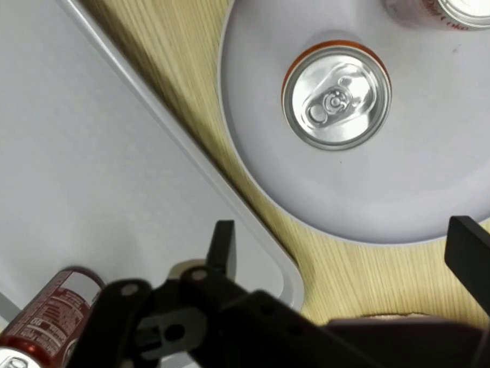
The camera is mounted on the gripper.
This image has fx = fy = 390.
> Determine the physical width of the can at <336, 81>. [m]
0.055
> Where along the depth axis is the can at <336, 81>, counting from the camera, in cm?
19.6
